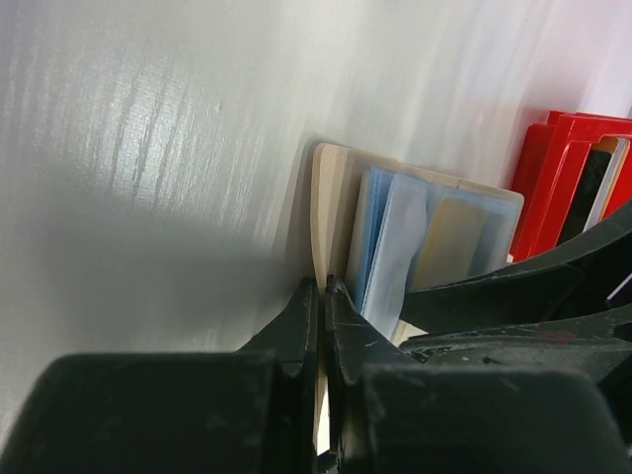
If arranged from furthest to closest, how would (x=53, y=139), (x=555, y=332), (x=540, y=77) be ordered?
(x=540, y=77)
(x=555, y=332)
(x=53, y=139)

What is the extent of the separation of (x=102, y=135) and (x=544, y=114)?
0.325m

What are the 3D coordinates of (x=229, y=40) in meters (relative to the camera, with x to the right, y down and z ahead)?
(-0.023, -0.048, 0.094)

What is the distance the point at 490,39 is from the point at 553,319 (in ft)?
0.463

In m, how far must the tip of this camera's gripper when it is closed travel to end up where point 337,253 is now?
0.014

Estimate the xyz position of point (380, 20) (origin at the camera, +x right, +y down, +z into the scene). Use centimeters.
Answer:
(2.0, -7.5, 13.1)

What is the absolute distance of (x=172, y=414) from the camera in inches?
1.21

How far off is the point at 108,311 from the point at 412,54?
139 mm

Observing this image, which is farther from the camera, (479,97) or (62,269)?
(479,97)

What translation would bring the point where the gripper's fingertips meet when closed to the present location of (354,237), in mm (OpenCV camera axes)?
(12, -19, 4)

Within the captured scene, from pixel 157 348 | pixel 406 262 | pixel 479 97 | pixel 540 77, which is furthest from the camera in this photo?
pixel 540 77

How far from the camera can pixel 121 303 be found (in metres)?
0.096

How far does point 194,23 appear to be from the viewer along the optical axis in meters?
0.087

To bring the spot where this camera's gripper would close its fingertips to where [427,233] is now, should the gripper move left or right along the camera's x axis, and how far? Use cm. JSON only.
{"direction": "right", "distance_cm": 5.0}

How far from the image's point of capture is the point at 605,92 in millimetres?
455

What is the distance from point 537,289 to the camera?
0.170 metres

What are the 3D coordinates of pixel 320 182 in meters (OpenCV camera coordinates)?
(0.000, -0.019, 0.132)

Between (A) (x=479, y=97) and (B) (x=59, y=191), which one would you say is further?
(A) (x=479, y=97)

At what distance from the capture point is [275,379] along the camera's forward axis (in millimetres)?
40

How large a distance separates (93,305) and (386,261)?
107 millimetres

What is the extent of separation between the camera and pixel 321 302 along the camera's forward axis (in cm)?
12.5

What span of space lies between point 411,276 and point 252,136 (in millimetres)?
108

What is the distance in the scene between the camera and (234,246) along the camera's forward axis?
117 mm

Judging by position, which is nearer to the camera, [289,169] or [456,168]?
[289,169]

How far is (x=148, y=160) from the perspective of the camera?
0.294 ft

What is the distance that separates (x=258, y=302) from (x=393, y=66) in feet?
0.330

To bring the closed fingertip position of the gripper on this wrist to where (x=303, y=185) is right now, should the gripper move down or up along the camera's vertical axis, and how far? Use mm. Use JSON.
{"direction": "up", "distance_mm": 37}
